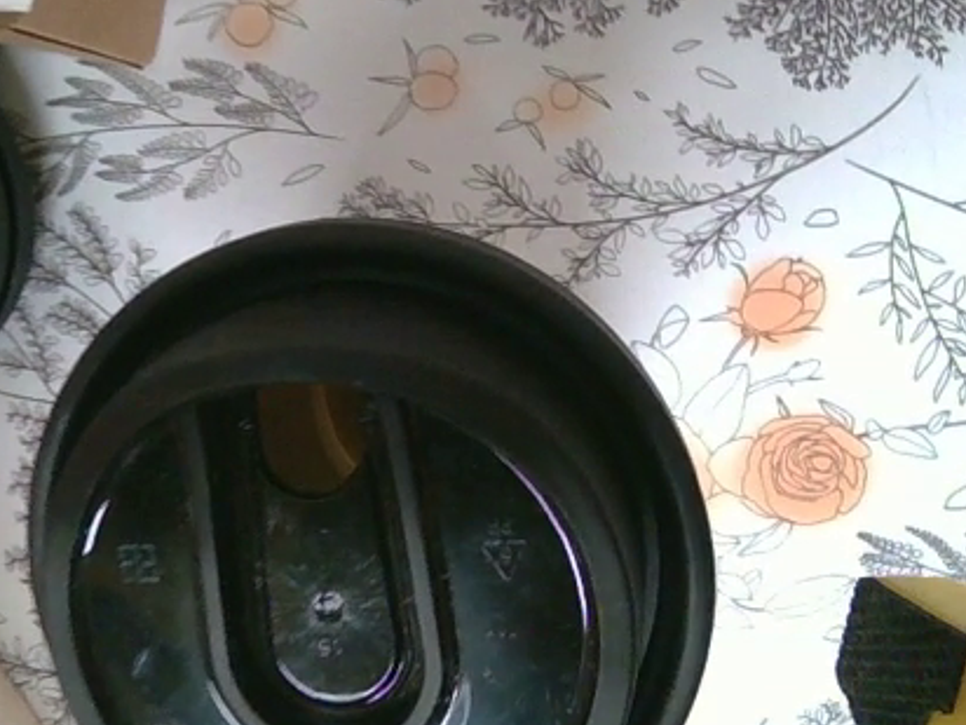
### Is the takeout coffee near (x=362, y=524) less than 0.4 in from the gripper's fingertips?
No.

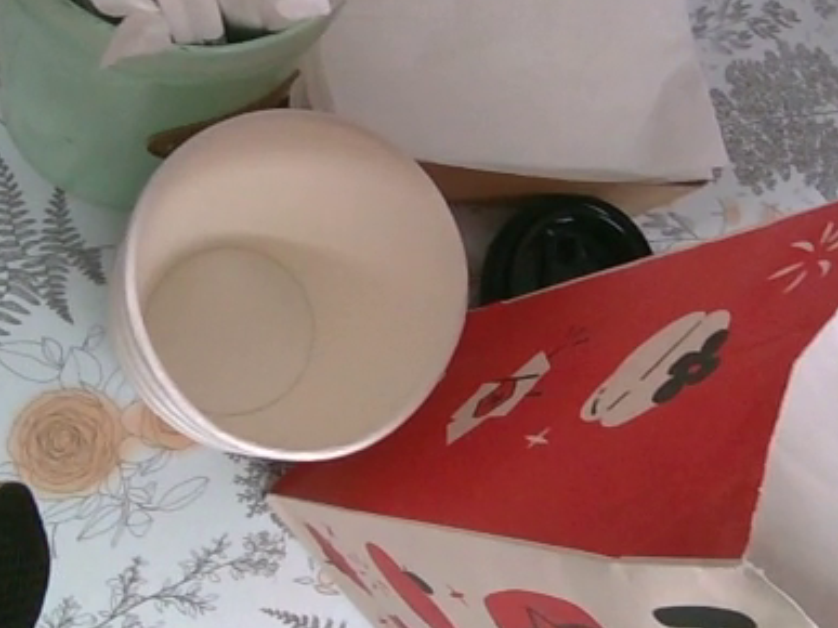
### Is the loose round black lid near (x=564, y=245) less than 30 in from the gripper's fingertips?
Yes.

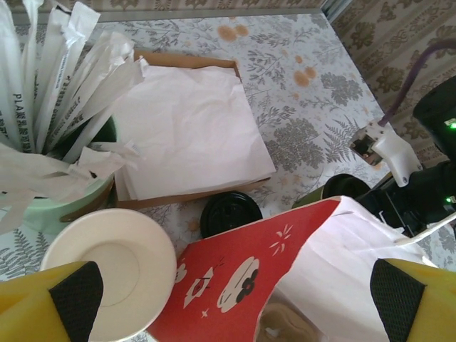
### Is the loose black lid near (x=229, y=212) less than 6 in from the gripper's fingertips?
No.

